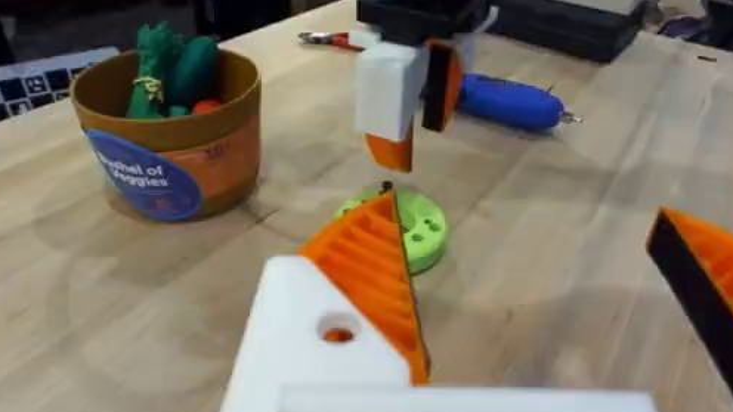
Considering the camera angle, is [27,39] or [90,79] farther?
[27,39]

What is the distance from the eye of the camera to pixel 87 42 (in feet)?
10.088

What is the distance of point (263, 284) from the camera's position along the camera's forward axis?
0.481ft

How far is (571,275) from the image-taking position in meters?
0.404

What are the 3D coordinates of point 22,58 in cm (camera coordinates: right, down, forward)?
(-174.5, -75.4, 286.6)

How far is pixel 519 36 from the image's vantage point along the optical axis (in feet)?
2.612

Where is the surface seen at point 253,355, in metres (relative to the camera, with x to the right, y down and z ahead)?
(-0.025, 0.034, 0.124)

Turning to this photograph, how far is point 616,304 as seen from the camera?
38.0cm

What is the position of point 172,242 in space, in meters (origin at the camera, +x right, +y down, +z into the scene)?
(-0.148, 0.028, 0.426)

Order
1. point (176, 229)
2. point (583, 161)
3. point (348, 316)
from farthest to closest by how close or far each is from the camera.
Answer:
point (583, 161)
point (176, 229)
point (348, 316)

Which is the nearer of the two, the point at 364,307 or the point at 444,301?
the point at 364,307

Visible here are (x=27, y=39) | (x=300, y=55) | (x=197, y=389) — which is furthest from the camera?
(x=27, y=39)

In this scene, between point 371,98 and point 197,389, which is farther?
point 371,98

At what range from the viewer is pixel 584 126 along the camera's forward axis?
0.593 meters

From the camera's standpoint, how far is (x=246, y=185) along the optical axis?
0.458 metres

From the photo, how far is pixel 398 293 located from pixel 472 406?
0.187ft

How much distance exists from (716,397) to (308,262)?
0.304 m

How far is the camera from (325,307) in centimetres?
13.9

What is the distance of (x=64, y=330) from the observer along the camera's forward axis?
1.176ft

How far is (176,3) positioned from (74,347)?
3.762 metres

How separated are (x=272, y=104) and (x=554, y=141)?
1.032ft

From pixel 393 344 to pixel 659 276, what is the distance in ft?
1.144

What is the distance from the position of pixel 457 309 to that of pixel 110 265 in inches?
9.95
